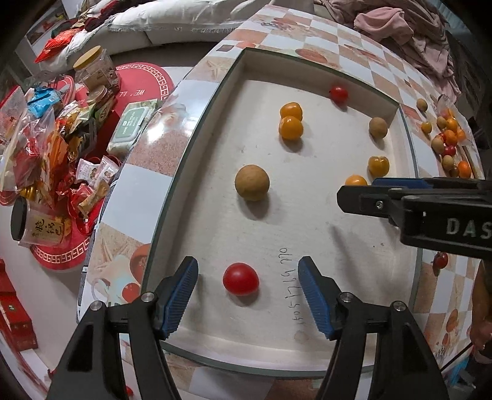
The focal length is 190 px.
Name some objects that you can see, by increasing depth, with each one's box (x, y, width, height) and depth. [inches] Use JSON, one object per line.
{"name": "red cherry tomato", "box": [223, 262, 36, 34], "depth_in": 4.5}
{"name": "brown round fruit", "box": [235, 165, 35, 36], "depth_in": 5.0}
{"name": "brown round fruit", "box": [368, 156, 22, 22], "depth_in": 5.7}
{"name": "brown round fruit", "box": [279, 116, 24, 24], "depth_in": 5.8}
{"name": "brown round fruit", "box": [280, 102, 23, 19], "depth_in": 6.0}
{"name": "brown round fruit", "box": [369, 117, 19, 23], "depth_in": 6.2}
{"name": "white shallow tray", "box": [144, 49, 273, 328], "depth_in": 6.7}
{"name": "red cherry tomato", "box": [329, 86, 19, 18], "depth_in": 6.8}

